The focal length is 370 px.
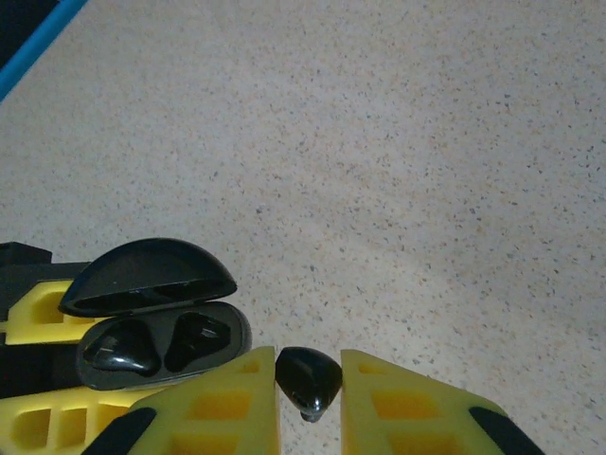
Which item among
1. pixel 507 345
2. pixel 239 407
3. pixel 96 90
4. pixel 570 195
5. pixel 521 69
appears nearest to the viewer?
pixel 239 407

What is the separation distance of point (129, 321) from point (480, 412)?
0.305ft

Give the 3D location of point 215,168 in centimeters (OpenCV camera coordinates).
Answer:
(-8.4, -6.0, 35.1)

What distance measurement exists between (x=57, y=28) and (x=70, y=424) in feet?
2.210

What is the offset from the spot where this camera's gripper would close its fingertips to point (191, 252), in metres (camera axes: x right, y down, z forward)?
(-0.034, -0.029, 0.013)

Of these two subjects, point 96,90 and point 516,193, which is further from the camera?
point 96,90

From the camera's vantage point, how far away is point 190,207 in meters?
0.341

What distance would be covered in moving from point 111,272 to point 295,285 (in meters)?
0.187

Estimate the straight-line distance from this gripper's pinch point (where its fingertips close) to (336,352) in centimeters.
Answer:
16.9

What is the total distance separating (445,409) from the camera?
6.2 centimetres

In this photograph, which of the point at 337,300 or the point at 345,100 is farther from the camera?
the point at 345,100

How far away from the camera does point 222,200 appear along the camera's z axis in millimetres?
333

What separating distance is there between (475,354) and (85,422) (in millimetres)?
211

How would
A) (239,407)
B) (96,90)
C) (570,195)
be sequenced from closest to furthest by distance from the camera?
(239,407) < (570,195) < (96,90)

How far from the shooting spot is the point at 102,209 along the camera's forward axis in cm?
37.1

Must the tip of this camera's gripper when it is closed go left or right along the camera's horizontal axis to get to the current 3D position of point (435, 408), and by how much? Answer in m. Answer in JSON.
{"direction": "right", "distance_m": 0.022}

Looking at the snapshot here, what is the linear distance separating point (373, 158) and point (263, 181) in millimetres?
97

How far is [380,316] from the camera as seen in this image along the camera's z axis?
25.5 centimetres

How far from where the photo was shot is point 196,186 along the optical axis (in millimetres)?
349

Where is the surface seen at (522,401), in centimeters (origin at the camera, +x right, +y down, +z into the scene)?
(12.7, 9.9, 21.4)

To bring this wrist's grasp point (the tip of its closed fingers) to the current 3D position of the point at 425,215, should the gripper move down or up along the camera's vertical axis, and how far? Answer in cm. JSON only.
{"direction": "up", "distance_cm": 4.6}

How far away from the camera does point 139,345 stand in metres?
0.105

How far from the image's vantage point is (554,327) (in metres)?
0.224

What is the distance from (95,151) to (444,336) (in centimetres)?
40.0

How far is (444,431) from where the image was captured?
0.057m

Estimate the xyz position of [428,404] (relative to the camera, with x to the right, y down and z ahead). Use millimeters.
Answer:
(23, 32, 68)

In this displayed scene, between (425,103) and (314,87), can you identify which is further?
(314,87)
